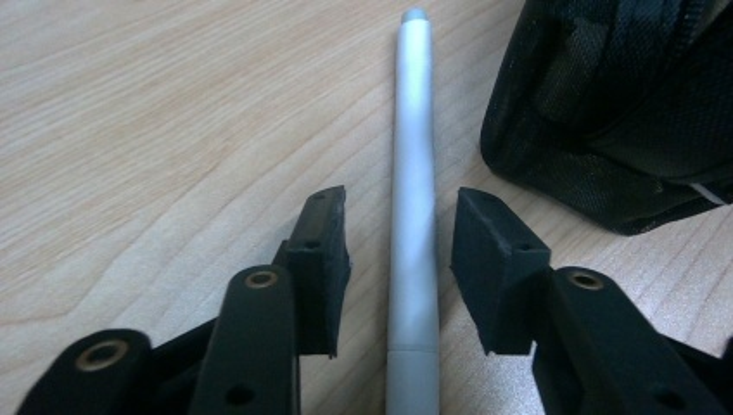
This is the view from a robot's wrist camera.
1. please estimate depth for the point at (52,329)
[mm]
That's 103mm.
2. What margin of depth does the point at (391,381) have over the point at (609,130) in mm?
21mm farther.
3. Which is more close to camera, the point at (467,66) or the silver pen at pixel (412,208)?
The silver pen at pixel (412,208), it seems.
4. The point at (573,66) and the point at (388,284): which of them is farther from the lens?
The point at (388,284), I'd say.
